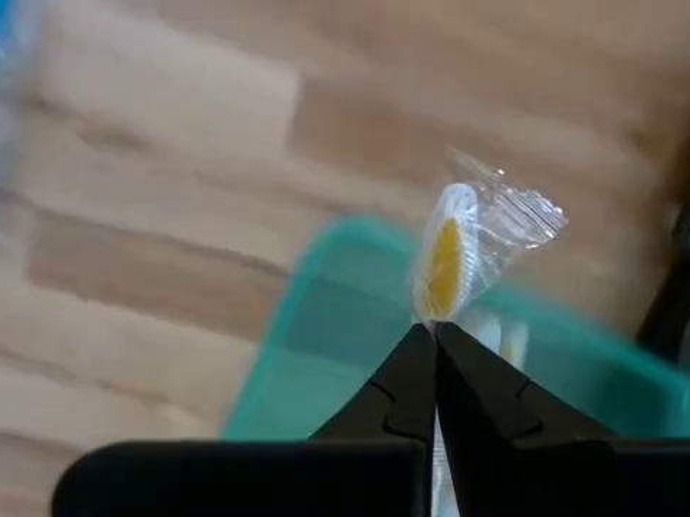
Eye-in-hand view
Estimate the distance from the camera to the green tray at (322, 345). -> 24.4 centimetres
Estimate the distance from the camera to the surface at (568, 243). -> 21.9 centimetres
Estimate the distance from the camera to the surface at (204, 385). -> 25.1 centimetres
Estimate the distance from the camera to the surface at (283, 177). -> 21.6 centimetres
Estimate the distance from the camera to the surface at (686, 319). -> 21.5 centimetres
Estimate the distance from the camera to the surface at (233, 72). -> 20.4 centimetres
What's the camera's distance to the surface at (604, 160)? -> 20.7 centimetres
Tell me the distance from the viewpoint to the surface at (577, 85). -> 19.7 centimetres
